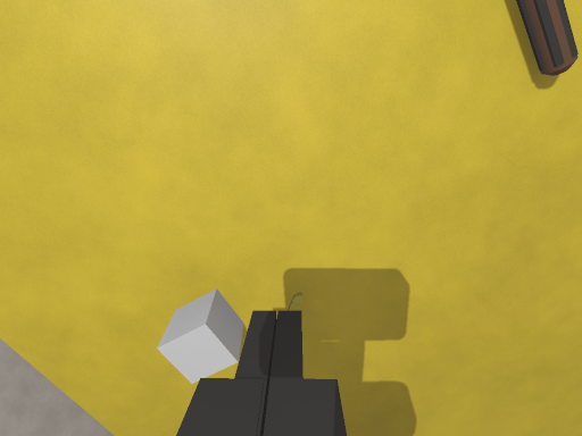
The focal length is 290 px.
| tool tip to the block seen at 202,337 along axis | 0.6 cm |
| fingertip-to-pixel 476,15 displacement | right: 8.9 cm, then up: 14.2 cm, then forward: 2.6 cm |
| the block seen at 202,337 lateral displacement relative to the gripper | left: 3.9 cm |
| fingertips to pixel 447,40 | 15.5 cm |
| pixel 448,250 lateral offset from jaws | right: 9.9 cm |
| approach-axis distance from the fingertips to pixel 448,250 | 4.3 cm |
